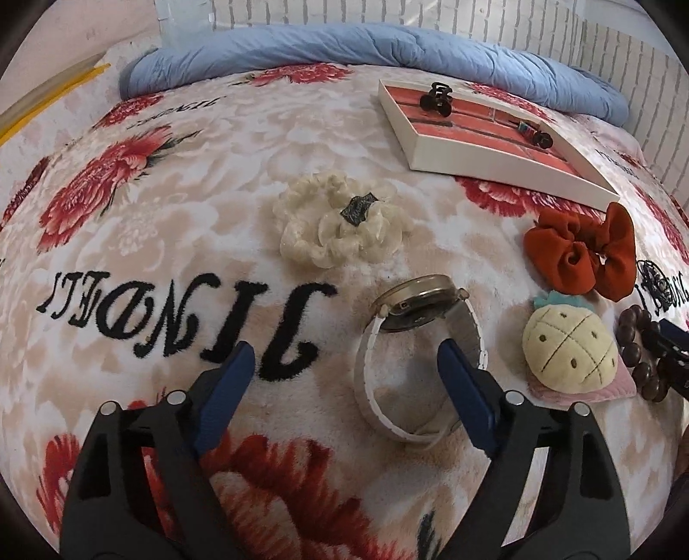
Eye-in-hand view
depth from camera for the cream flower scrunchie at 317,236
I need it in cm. 14
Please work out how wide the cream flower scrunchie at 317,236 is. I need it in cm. 8
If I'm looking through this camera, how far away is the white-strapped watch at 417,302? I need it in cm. 11
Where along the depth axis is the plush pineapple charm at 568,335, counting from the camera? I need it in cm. 9
